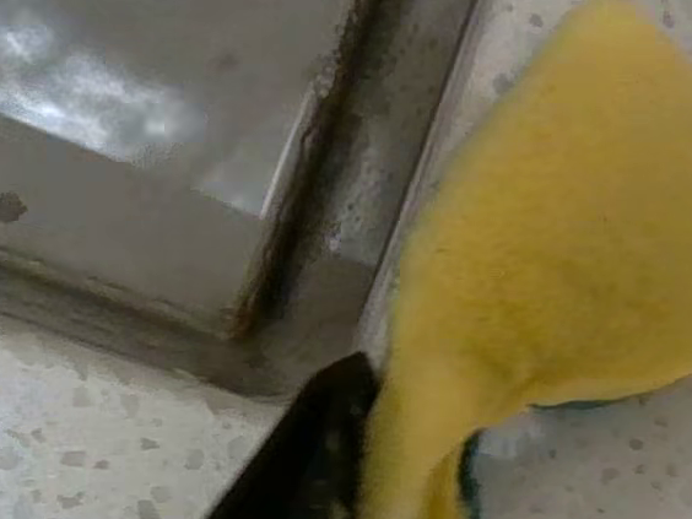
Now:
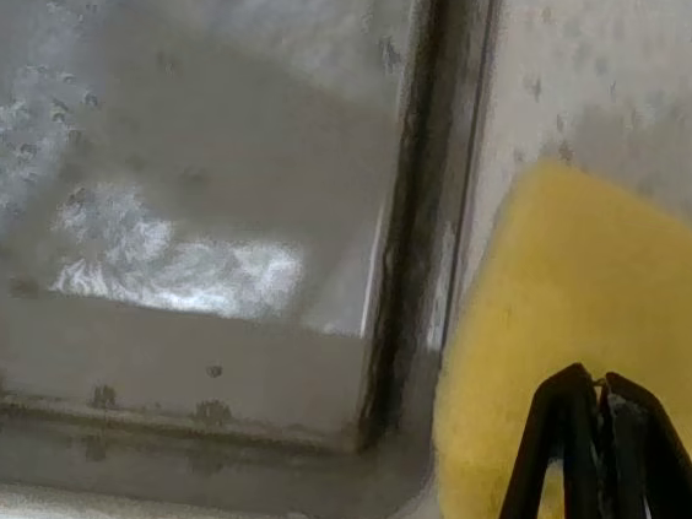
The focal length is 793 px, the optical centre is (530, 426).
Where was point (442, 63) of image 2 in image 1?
out of view
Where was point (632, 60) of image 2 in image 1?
out of view
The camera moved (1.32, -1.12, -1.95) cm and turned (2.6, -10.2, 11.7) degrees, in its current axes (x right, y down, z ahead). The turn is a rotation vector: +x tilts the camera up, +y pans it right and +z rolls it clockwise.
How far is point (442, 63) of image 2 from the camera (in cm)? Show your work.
In image 1: out of view, so can't triangulate
Depth ≈ 15.3 cm
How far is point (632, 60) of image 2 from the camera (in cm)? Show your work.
In image 1: out of view, so can't triangulate
Depth ≈ 16.1 cm
